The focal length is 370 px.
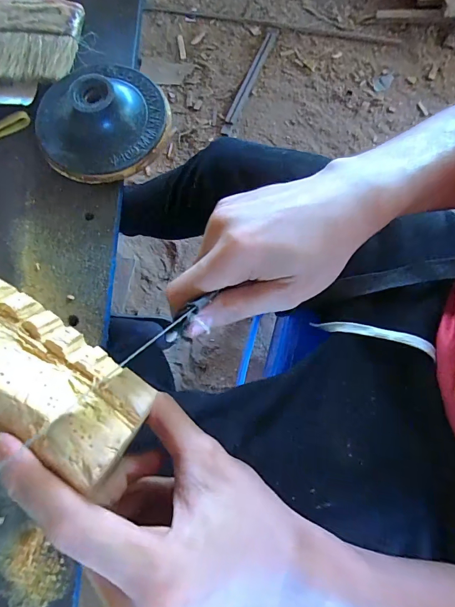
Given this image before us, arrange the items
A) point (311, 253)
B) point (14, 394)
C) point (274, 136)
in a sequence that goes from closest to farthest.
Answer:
point (14, 394)
point (311, 253)
point (274, 136)

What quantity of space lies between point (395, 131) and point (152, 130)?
3.745 ft

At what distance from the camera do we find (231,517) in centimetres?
17.8

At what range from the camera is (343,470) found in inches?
14.04

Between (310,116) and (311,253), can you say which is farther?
(310,116)

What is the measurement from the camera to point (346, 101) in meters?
1.130

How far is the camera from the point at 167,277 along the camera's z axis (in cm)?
101.4

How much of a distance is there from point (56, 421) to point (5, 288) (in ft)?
0.263

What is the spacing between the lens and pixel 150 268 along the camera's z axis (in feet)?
3.299

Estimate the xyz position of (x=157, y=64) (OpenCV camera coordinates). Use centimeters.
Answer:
(-23.7, -80.0, 116.3)

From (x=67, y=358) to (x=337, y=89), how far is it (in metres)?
1.269

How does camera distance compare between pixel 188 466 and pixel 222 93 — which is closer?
pixel 188 466

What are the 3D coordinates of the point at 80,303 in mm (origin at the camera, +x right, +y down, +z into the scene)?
(-91, -1, 222)

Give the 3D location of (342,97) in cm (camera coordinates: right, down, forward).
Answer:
(35.6, -64.9, 113.6)

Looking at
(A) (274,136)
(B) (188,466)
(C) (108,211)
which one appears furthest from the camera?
(A) (274,136)

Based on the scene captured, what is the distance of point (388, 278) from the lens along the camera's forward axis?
0.409m

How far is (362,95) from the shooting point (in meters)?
1.138

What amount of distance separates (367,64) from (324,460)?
126.9 cm

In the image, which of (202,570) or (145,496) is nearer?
(202,570)

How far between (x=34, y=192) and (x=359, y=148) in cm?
109.9

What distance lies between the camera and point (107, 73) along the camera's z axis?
24.2cm

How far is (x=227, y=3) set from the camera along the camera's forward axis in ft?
4.054

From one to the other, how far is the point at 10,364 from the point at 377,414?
325 millimetres
